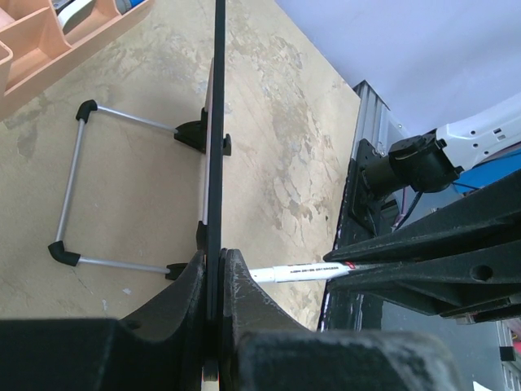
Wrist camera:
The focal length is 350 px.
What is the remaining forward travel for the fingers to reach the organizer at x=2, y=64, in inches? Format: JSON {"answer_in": 5.1}
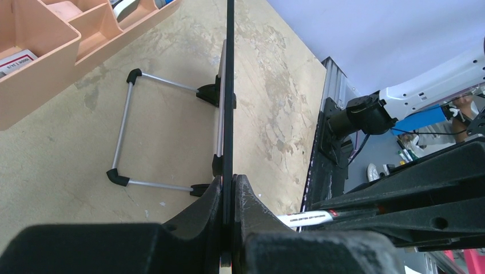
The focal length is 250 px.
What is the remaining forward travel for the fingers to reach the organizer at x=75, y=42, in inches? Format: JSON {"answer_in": 5.1}
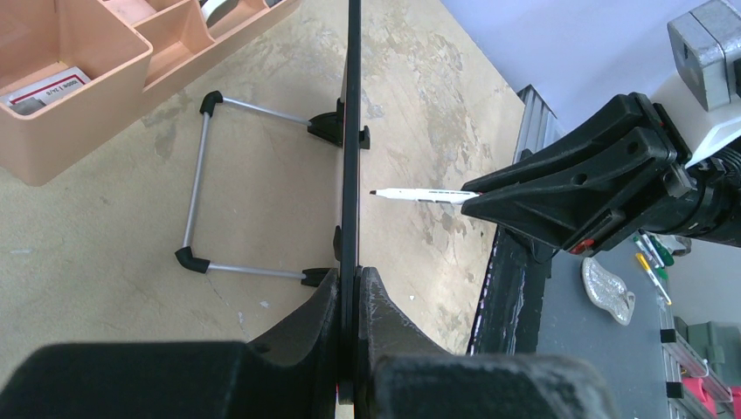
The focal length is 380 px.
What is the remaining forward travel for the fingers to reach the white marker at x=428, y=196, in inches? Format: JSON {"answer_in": 4.6}
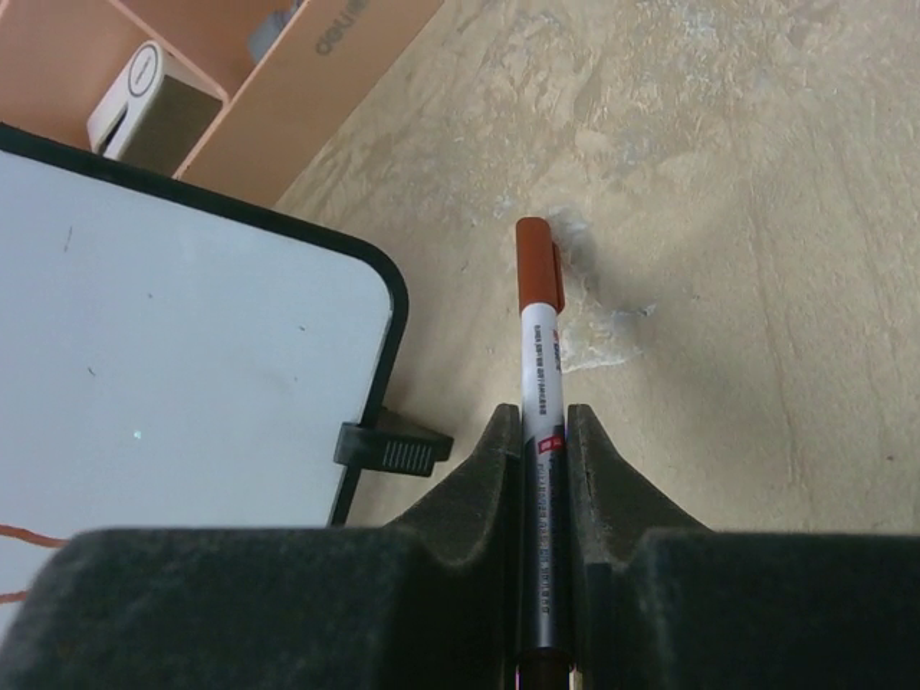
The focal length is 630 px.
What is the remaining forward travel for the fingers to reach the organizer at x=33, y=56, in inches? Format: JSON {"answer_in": 6.1}
